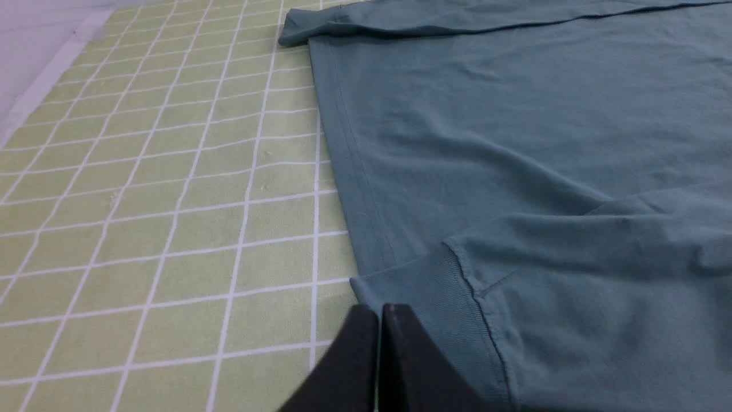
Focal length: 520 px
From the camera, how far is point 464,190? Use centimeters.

33.8

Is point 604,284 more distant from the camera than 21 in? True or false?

false

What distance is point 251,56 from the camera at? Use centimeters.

53.4

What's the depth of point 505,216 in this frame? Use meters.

0.311

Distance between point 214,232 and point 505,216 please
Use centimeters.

18.5

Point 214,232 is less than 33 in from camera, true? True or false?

true

